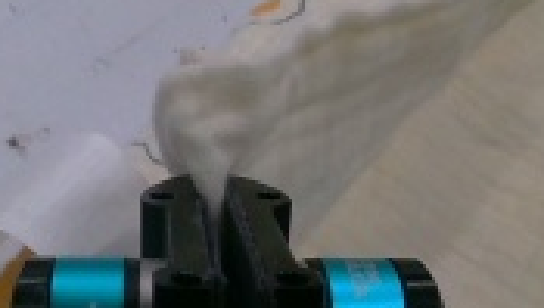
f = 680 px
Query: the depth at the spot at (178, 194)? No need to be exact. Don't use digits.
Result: Ten centimetres.
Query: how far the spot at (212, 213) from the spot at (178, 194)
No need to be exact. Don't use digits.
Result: One centimetre.
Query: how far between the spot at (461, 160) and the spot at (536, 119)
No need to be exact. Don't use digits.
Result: Three centimetres.
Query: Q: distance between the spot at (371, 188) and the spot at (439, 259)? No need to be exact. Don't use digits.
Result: Three centimetres.
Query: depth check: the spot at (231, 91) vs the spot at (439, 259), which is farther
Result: The spot at (439, 259).
